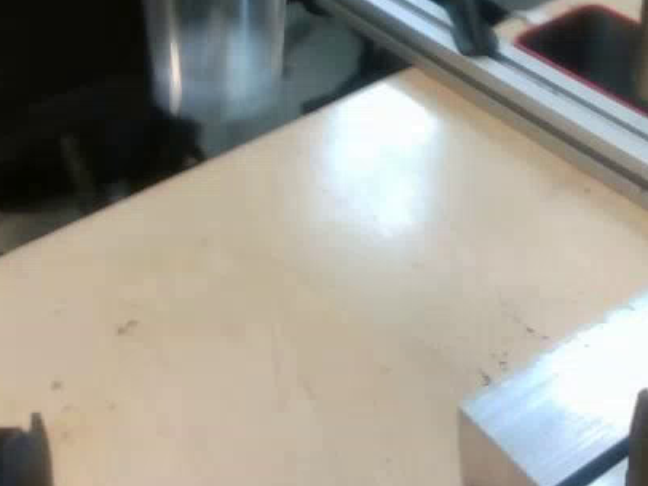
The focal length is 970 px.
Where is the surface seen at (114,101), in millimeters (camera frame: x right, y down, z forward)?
(-232, -157, 1095)

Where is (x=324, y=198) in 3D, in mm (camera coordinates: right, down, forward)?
(0, -26, 560)

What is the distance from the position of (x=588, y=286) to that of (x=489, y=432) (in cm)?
14.7

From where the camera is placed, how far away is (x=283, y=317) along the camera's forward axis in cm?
49.1

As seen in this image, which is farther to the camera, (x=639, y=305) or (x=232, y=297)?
(x=232, y=297)

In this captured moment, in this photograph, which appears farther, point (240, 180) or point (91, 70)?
point (91, 70)

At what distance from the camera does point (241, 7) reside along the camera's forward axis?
0.28 m

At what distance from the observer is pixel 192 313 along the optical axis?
50.3 centimetres

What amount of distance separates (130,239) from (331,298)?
0.432ft

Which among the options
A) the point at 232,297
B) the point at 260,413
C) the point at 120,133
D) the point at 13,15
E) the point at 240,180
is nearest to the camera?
the point at 260,413

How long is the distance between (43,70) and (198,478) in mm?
719

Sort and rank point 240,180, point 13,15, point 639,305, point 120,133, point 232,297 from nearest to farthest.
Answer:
point 639,305, point 232,297, point 240,180, point 13,15, point 120,133

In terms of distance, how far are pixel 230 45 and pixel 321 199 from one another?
271 mm

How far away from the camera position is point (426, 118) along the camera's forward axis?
0.61 m

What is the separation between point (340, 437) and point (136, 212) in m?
0.21

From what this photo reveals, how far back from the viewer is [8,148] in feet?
3.51

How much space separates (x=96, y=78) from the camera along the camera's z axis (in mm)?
1070

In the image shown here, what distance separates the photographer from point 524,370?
0.38m

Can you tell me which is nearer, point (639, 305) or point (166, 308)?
point (639, 305)

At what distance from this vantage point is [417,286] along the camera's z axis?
49.6cm

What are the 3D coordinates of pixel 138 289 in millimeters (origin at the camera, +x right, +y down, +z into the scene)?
(-100, 25, 523)

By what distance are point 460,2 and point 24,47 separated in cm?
56.1

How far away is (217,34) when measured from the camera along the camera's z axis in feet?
0.95
